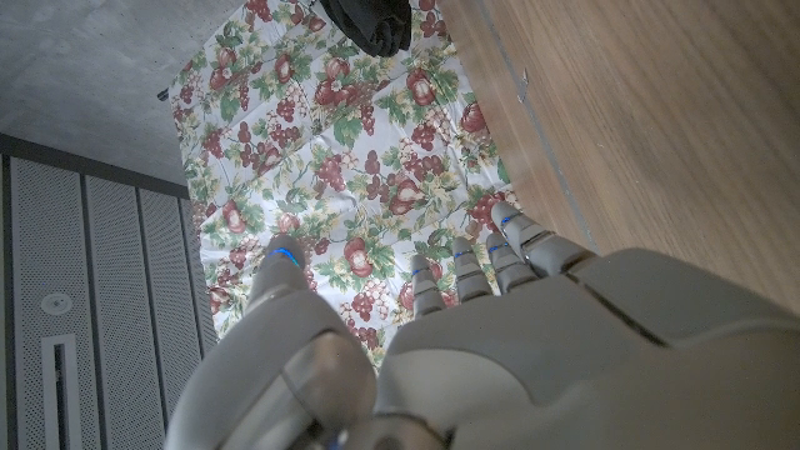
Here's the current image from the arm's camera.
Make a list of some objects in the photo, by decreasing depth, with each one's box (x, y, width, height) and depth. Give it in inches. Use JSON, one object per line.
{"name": "perforated grey metal panel", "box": [180, 200, 39, 155], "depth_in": 55.5}
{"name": "perforated grey metal panel", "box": [140, 190, 60, 226], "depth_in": 50.4}
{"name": "perforated grey metal panel", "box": [86, 178, 78, 271], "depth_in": 41.6}
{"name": "floral fruit tablecloth", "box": [170, 0, 345, 368], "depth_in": 31.4}
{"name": "black cloth", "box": [321, 0, 90, 56], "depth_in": 13.5}

